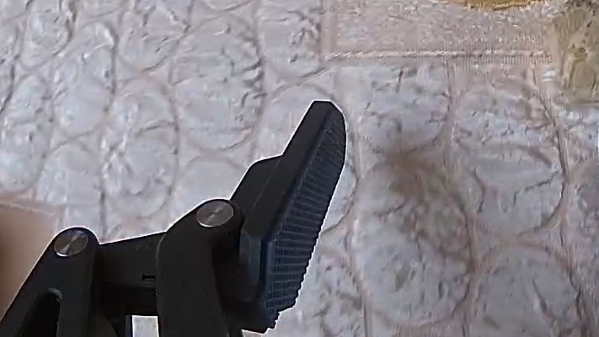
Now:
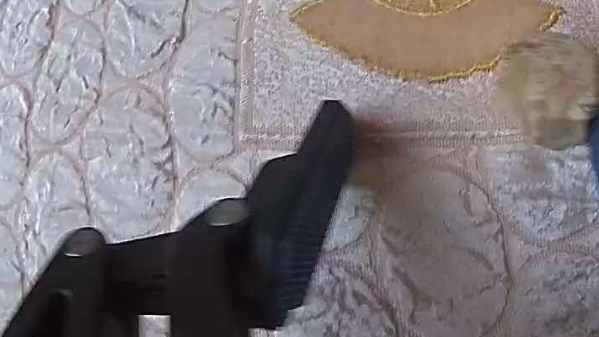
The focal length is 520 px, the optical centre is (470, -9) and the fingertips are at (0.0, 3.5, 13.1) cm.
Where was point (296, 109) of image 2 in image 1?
[377, 30]
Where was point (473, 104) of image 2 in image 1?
[531, 27]
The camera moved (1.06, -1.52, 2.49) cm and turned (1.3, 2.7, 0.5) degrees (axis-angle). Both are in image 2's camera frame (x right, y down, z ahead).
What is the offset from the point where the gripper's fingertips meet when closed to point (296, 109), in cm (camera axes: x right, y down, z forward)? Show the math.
Match in image 1: (377, 30)
Lens distortion: too large to triangulate
Depth ≈ 12.9 cm
Right of the camera ≈ -4.6 cm
Down from the camera ≈ 3.1 cm
From the fingertips = (right, down, depth) − fingertips = (-4.6, 3.1, 12.9) − (0.0, 3.5, 13.1) = (-4.6, -0.4, -0.2) cm
Between the fingers? maybe
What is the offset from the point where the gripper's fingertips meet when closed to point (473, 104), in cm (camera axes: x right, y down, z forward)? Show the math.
Match in image 1: (531, 27)
Lens distortion: small
Corrected for the turn = (531, 27) rotated by (-1.3, -2.7, -0.5) degrees = (507, 38)
Parallax in y = 38 − 104 = -66 px
Pixels from centre = 38 − (-9) = 47 px
Depth = (focal length × move down − pixels from centre × move ahead) ÷ parallax = (520 × (-1.52) − 47 × 2.49) ÷ (-66) = (-790.4 − 117.03) ÷ (-66) = -907.43 ÷ (-66) = 13.7 cm
Right of the camera = (x − centre x) × depth ÷ focal length = (473 − 470) × 13.7 ÷ 520 = 0.1 cm
Down from the camera = (y − centre y) × depth ÷ focal length = (104 − (-9)) × 13.7 ÷ 520 = 3.0 cm
From the fingertips = (right, down, depth) − fingertips = (0.1, 3.0, 13.7) − (0.0, 3.5, 13.1) = (0.1, -0.5, 0.6) cm
Between the fingers? maybe
